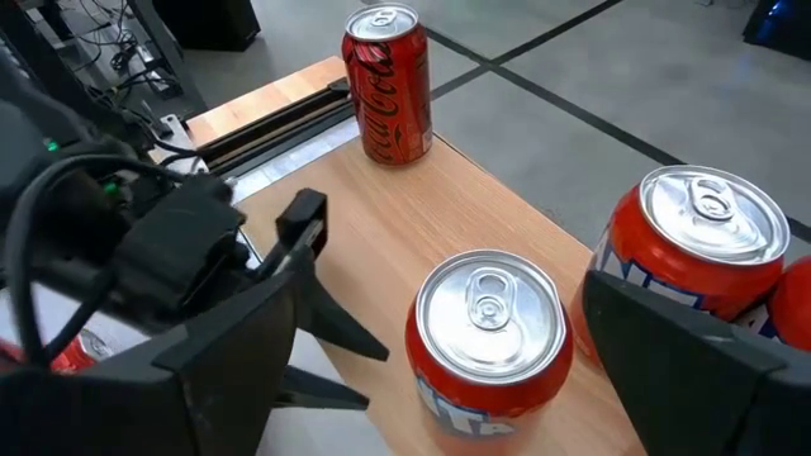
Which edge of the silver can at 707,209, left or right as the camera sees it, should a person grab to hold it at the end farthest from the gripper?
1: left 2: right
2: right

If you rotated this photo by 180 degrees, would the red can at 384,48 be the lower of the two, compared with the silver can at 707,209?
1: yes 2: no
1: yes

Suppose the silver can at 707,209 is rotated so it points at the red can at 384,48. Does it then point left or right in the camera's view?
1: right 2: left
2: left

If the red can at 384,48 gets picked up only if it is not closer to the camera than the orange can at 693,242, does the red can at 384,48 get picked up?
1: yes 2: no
1: yes

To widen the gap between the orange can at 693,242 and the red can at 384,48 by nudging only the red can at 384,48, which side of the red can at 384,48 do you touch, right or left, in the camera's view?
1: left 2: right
2: right

